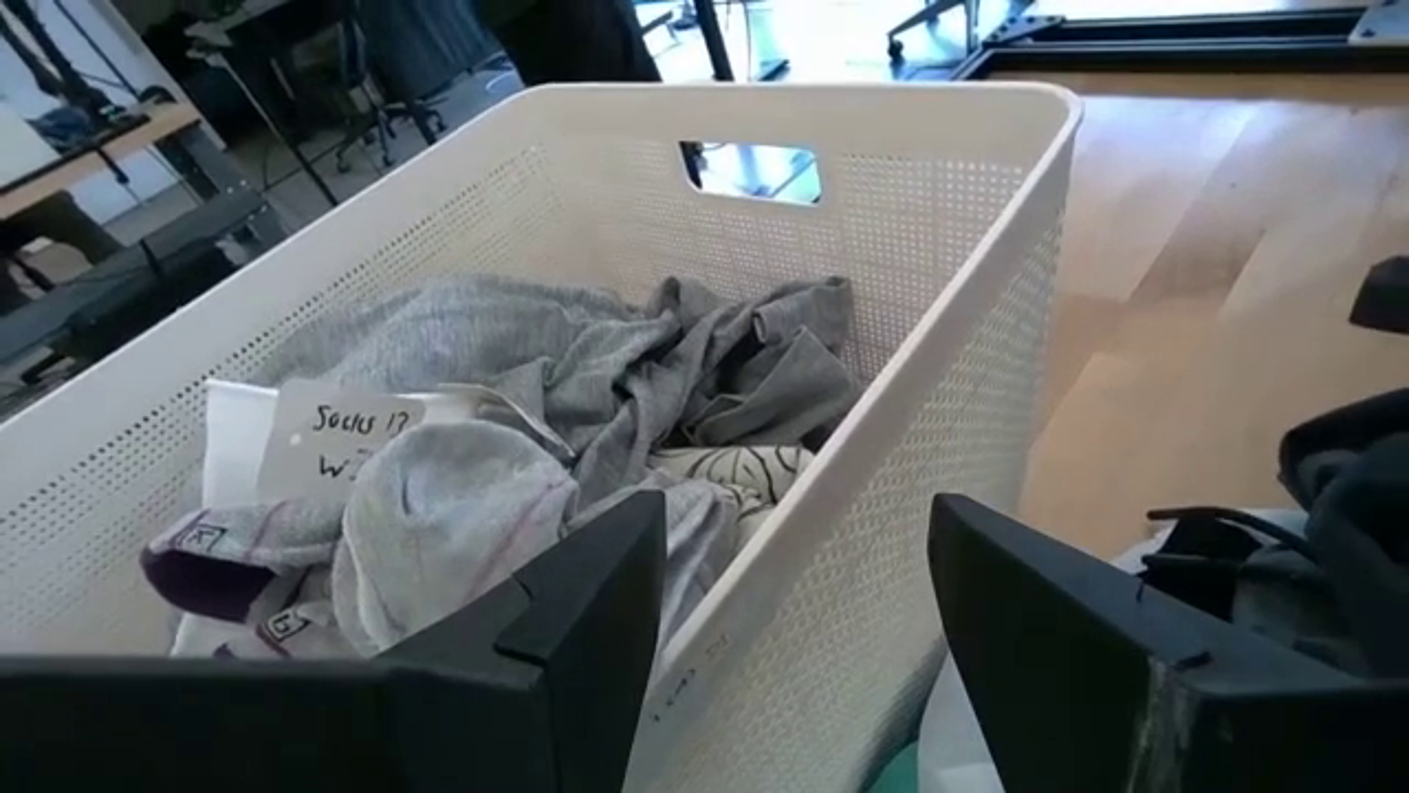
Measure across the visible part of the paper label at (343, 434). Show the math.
Real size ≈ 3.2 cm
Opposite edges: (332, 495), (351, 391)
Apparent size = √((351 − 332)² + (495 − 391)²) = 106 px
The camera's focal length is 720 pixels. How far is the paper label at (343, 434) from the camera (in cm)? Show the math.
Distance from the camera = focal length × real size ÷ apparent size = 720 × 3.2 ÷ 106 = 21.7 cm
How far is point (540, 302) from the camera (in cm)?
33.0
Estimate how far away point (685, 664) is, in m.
0.123
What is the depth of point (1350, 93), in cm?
53.1
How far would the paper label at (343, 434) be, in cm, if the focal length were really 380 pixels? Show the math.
Distance from the camera = focal length × real size ÷ apparent size = 380 × 3.2 ÷ 106 = 11.5 cm
